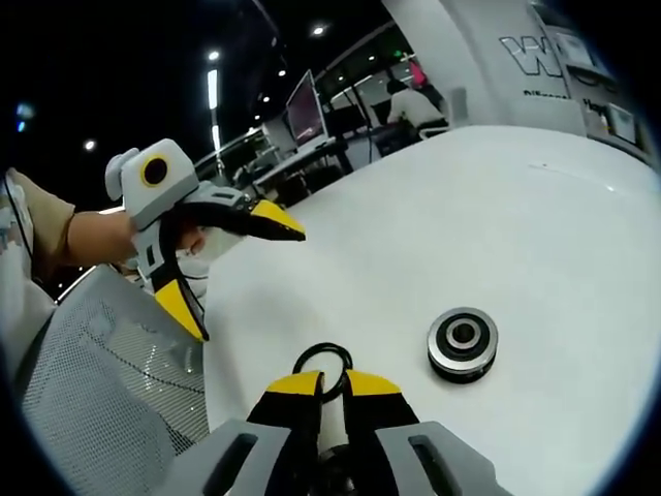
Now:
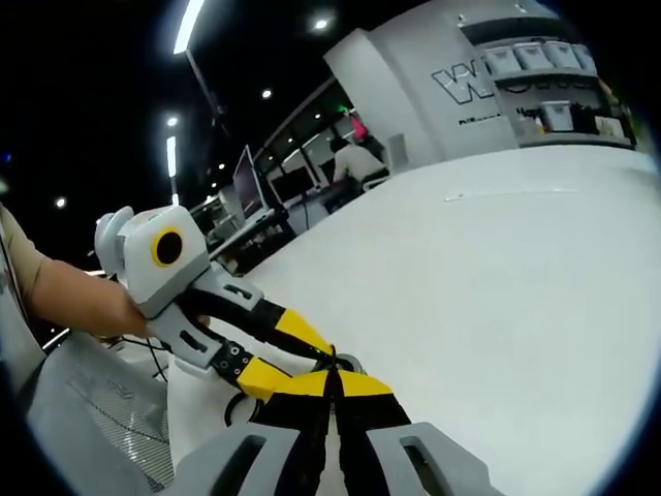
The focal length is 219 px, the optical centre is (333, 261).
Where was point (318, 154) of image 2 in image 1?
[370, 95]
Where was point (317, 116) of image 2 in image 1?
[371, 58]
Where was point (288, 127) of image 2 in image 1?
[340, 65]
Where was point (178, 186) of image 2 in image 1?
[219, 118]
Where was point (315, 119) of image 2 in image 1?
[368, 60]
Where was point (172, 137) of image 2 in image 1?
[214, 71]
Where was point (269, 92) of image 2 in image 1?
[320, 29]
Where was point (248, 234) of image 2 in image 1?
[301, 162]
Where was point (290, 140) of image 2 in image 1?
[341, 78]
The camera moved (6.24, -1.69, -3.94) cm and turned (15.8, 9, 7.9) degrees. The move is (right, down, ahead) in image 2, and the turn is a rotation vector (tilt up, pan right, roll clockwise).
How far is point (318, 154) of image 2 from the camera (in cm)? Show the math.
Same point in image 1: (370, 95)
Lens distortion: too large to triangulate
Estimated depth ≈ 361.5 cm
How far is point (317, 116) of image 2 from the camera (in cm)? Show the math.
Same point in image 1: (371, 58)
Lens distortion: too large to triangulate
Estimated depth ≈ 313.1 cm
